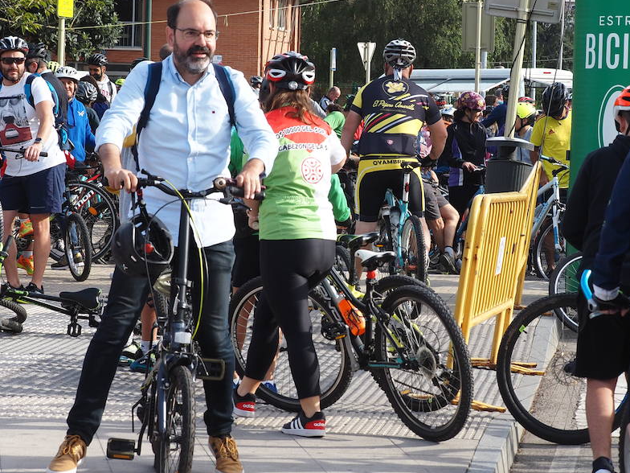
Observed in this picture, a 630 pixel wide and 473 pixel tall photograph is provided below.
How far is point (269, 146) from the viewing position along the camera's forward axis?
18.1 ft

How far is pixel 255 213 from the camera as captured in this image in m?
7.21

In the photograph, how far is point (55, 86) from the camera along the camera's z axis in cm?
1239

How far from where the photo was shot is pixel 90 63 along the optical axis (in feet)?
55.4

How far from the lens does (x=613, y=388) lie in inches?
221

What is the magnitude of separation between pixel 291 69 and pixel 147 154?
1.22 meters

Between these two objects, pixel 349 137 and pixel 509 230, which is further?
pixel 349 137

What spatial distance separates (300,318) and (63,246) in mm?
7550

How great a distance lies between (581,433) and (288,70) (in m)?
2.48

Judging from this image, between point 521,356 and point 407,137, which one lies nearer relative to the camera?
point 521,356

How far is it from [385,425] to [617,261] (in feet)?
8.35

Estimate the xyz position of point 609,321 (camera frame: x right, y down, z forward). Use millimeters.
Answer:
(1248, 360, 5466)

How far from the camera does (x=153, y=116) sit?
5.58 meters

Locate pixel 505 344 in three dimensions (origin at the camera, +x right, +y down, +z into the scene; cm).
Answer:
(102, 58, 694)

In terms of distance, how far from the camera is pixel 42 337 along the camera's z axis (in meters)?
9.38

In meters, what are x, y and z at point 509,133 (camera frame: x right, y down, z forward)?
(1.63, -0.86, 10.79)

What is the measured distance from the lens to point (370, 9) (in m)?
60.5

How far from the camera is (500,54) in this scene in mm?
66967

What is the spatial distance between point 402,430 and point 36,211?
4671mm

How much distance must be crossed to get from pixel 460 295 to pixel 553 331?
2.08ft

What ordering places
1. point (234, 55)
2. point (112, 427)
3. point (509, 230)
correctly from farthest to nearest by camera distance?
point (234, 55), point (509, 230), point (112, 427)

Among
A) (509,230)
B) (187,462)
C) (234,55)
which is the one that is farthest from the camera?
(234,55)
